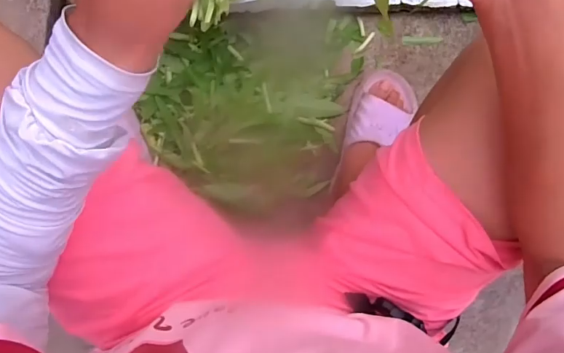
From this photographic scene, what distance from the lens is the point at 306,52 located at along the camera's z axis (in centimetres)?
61.2

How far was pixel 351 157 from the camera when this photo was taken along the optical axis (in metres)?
0.64

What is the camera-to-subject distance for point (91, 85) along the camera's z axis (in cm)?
18.9

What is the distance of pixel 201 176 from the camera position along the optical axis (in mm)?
631

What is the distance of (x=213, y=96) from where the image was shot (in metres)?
0.60

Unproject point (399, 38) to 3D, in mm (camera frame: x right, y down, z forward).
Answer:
(178, -203, 630)

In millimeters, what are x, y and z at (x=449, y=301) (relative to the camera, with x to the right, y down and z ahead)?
(158, 122, 393)

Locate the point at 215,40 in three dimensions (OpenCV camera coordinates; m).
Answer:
(-0.093, -0.188, 0.595)

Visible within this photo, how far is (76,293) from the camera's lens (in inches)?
13.85

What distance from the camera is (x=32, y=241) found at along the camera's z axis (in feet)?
0.73

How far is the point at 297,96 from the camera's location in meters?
0.62

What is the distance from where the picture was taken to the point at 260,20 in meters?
0.60
